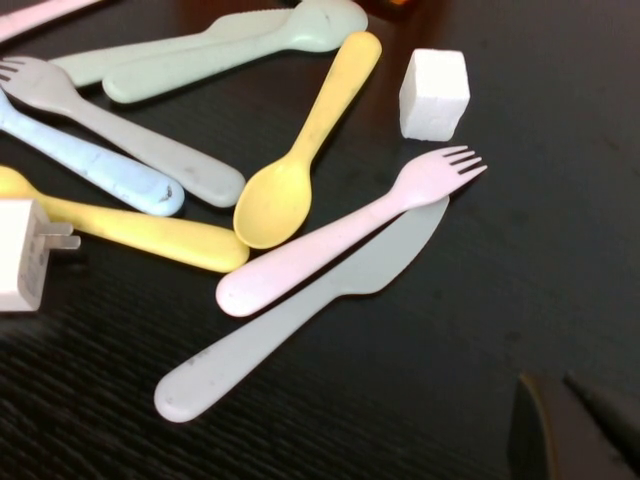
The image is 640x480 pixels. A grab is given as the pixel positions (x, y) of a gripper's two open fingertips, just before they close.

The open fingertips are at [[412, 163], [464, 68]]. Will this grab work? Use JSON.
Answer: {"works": true}

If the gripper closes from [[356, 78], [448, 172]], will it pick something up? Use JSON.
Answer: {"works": false, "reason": "slips"}

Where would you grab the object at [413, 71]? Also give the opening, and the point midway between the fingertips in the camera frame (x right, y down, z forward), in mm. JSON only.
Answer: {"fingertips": [[382, 105], [473, 109]], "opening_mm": 50, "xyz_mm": [60, -79, 331]}

